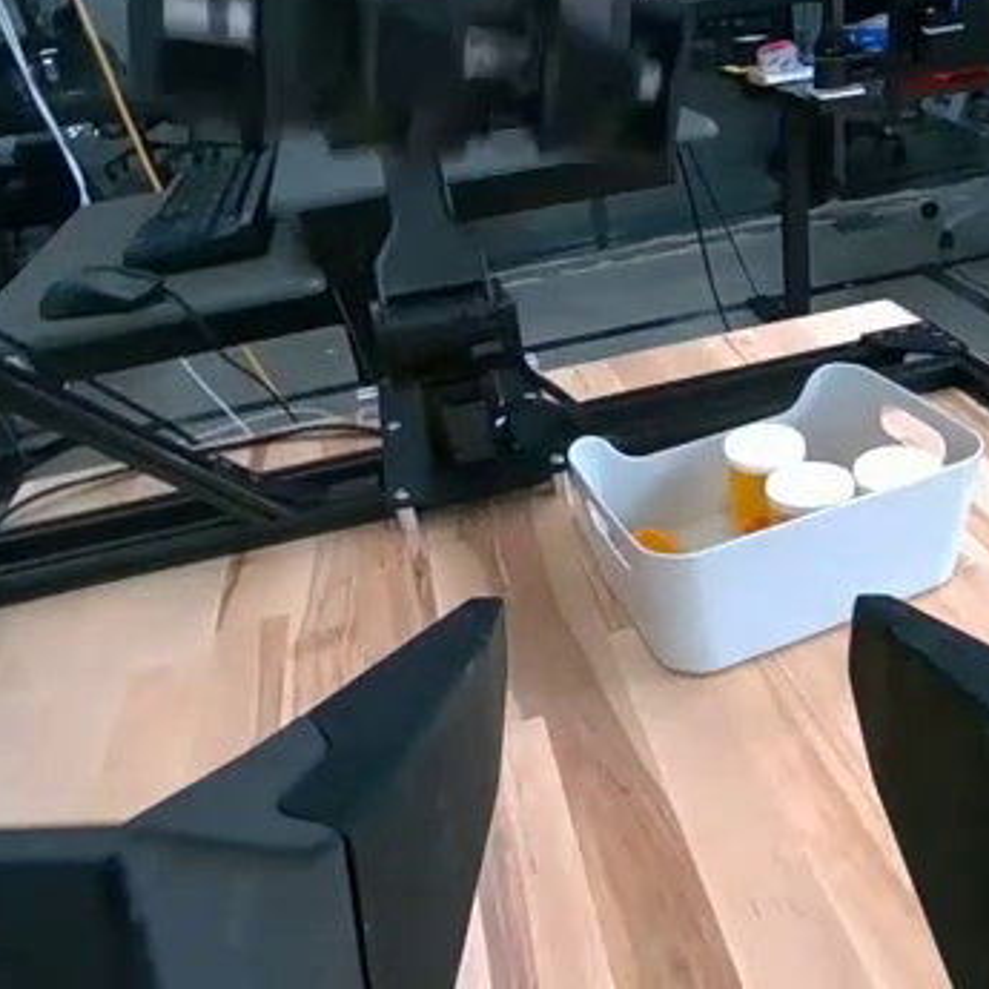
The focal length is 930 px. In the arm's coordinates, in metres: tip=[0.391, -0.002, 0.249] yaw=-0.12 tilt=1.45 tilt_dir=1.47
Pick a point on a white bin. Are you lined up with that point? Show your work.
White bin: at (784, 543)
Spot straight below the gripper: below the image
Error right in the image ≈ 0.050 m
Error up in the image ≈ 0.282 m
Image right, in the arm's axes = (cos(yaw), sin(yaw)) = (cos(-0.12), sin(-0.12)) = (0.993, -0.120)
Image up, in the arm's axes = (-sin(yaw), cos(yaw)) = (0.120, 0.993)
Move = error right * image right + error up * image up = 0.050 * (0.993, -0.120) + 0.282 * (0.120, 0.993) = (0.083, 0.274) m
Target = tip + move = (0.391, -0.002) + (0.083, 0.274) = (0.474, 0.272) m
Distance to move = sqrt(0.083^2 + 0.274^2) = 0.286 m
Lined up (within 0.02 m)? 0.286 >= 0.02, so no
